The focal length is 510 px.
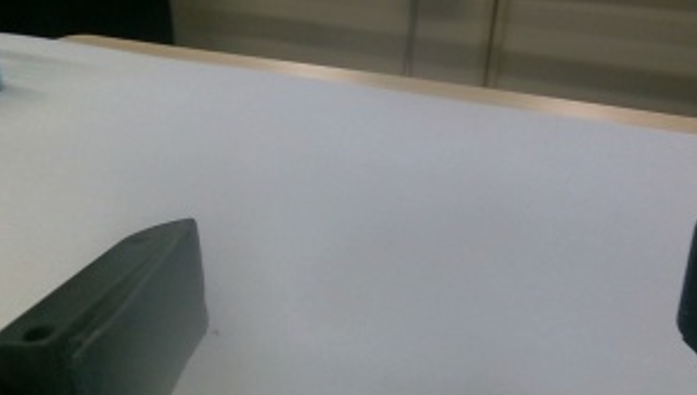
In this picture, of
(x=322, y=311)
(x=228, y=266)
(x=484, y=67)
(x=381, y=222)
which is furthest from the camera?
(x=484, y=67)

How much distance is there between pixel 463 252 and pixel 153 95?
0.317 m

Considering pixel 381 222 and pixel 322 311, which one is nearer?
pixel 322 311

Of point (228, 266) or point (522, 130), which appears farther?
point (522, 130)

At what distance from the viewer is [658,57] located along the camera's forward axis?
4.296 feet

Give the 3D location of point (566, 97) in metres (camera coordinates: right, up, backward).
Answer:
(0.641, 0.293, -1.445)

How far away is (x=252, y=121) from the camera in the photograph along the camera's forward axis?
409 millimetres

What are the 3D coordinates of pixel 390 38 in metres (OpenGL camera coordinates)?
(0.128, 0.471, -1.518)

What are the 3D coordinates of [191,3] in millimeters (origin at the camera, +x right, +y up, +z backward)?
(-498, 619, -1687)

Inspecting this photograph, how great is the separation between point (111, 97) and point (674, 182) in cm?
44.3

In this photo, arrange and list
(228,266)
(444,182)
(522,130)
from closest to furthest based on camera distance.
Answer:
(228,266) < (444,182) < (522,130)

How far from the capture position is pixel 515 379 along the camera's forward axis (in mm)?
197

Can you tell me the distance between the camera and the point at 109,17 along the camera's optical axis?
1.349 meters

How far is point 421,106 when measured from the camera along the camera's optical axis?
1.415 ft

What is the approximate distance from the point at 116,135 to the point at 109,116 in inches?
1.57

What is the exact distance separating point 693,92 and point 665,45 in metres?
0.158

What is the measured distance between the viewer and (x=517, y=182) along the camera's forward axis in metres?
0.327

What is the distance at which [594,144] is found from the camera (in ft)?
1.214

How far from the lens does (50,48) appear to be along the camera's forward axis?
0.568m

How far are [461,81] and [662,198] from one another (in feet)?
4.174

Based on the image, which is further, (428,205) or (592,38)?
(592,38)

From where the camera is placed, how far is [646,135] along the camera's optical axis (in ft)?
1.248

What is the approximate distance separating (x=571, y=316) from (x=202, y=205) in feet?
0.688
